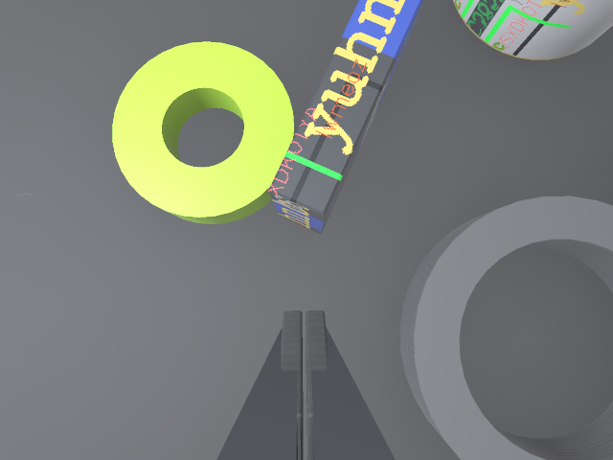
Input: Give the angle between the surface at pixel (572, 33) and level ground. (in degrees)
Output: 90
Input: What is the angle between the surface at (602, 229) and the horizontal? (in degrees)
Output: 0
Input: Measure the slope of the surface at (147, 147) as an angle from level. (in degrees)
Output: 0
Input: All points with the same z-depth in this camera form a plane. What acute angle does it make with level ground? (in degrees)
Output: 7
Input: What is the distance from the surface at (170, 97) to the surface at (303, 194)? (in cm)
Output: 8
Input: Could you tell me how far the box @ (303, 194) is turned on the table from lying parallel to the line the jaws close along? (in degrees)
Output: 65
